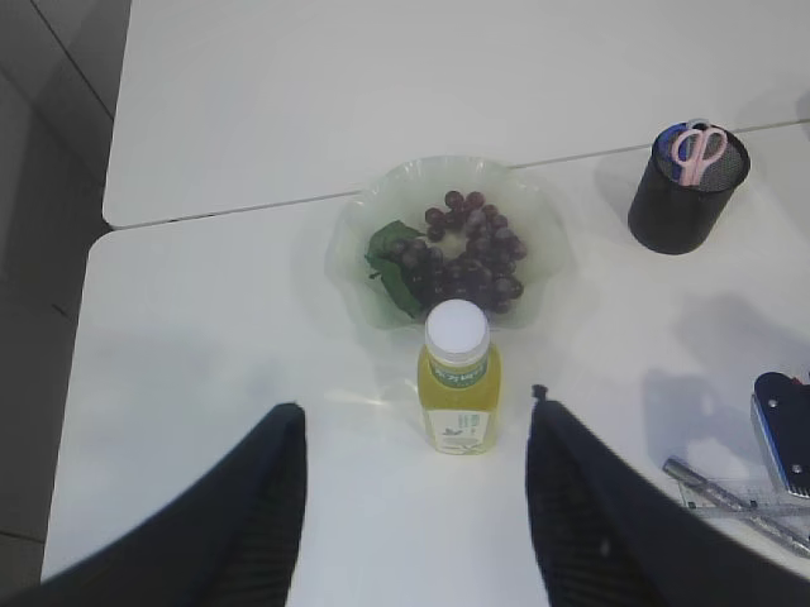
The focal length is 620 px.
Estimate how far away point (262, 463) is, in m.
0.09
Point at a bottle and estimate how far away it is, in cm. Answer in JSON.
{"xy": [460, 366], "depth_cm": 39.6}
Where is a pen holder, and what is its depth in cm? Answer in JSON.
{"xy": [673, 215], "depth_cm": 58.2}
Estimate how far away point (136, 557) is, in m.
0.07
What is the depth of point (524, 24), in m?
0.82
